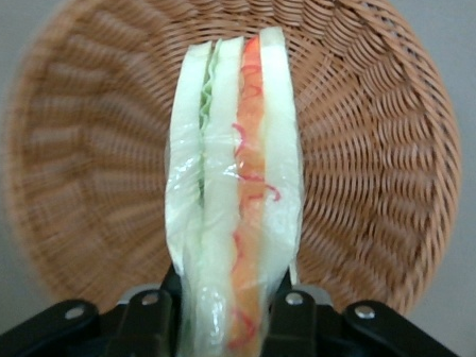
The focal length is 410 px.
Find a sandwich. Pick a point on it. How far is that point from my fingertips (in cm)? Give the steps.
Where the fingertips would meet: at (234, 266), depth ≈ 16.3 cm
Sandwich: at (236, 215), depth ≈ 13.5 cm
Ahead = object depth - fingertip depth = 13.5 - 16.3 = -2.8 cm
Right of the fingertips ≈ 0.3 cm
Down from the fingertips ≈ -2.6 cm
Distance = √(ahead² + right² + down²) = √((-2.8)² + 0.3² + (-2.6)²) = 3.8 cm
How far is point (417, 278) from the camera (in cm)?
26.1
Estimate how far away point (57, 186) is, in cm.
29.0
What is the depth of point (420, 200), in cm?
26.5
